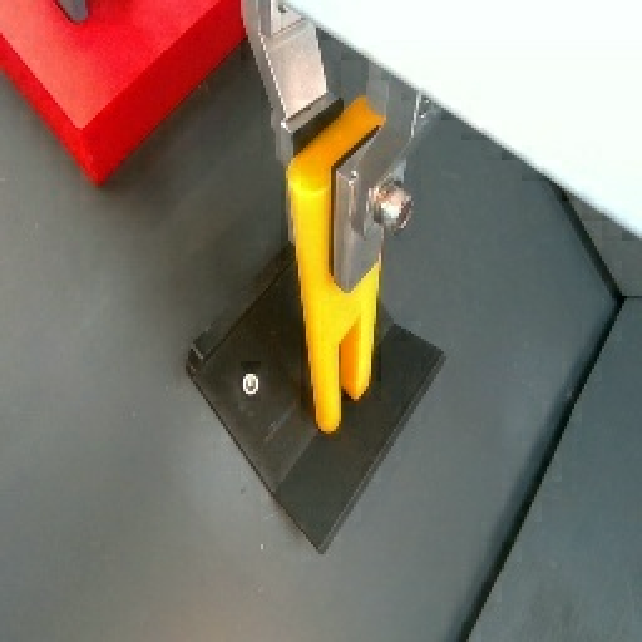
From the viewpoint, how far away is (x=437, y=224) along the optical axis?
0.311m

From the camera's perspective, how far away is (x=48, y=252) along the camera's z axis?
21.5cm

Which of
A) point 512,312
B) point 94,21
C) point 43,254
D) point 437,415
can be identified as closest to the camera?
point 94,21

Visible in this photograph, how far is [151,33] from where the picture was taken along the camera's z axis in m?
0.200

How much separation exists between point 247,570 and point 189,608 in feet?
0.112

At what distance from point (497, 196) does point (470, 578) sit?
9.15 inches

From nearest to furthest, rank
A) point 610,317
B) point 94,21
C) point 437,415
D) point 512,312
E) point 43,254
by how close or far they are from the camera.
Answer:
1. point 94,21
2. point 43,254
3. point 437,415
4. point 512,312
5. point 610,317

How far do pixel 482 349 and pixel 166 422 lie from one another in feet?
0.776

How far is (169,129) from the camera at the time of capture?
0.247 m

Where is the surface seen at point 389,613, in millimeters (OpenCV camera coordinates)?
(50, 144, 254)

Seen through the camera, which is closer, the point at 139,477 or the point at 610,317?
the point at 139,477

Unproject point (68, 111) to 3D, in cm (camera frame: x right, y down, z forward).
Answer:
(-11.5, -7.4, 18.2)

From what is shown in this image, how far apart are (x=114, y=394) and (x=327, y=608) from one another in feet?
0.524

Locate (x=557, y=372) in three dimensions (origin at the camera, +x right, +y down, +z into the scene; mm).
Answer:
(211, 33, 335)

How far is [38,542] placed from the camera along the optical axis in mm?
196

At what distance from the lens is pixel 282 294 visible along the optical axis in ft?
0.821

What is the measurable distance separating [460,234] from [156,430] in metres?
0.250

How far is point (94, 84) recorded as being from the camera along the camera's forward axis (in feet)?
0.614

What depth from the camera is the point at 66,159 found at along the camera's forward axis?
0.224 metres

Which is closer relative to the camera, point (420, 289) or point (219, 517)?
point (219, 517)

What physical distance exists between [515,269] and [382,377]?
0.163m

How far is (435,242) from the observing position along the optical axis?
0.308m
